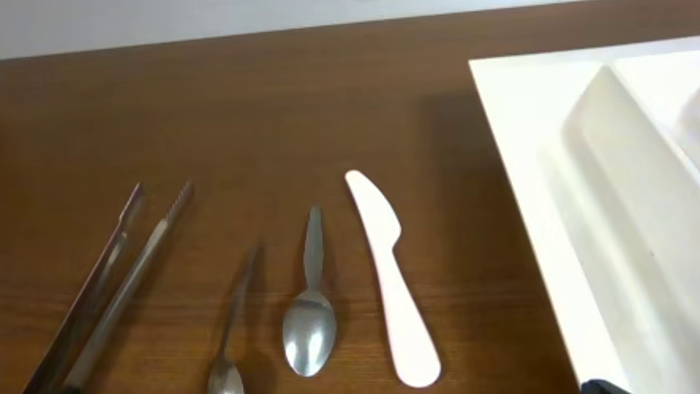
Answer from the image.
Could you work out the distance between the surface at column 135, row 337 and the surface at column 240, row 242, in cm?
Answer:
About 8.8 centimeters, straight-line.
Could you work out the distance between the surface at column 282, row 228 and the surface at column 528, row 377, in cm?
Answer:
About 17.8 centimeters, straight-line.
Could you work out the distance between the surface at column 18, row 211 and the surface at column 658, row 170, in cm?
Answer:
About 44.6 centimeters, straight-line.
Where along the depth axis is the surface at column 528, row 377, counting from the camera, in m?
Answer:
Roughly 0.244 meters.
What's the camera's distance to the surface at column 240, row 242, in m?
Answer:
It's about 0.338 meters away.
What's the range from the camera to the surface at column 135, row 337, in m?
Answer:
Estimated at 0.286 meters.
